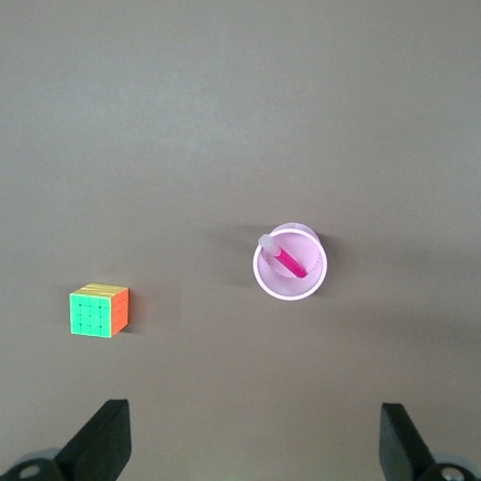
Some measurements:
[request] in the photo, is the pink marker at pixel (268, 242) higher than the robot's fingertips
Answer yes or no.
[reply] yes
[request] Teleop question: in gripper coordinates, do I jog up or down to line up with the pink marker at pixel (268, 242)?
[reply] up
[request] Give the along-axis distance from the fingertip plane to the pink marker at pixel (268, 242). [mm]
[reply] roughly 349 mm
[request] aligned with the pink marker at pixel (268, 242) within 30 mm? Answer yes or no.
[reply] no
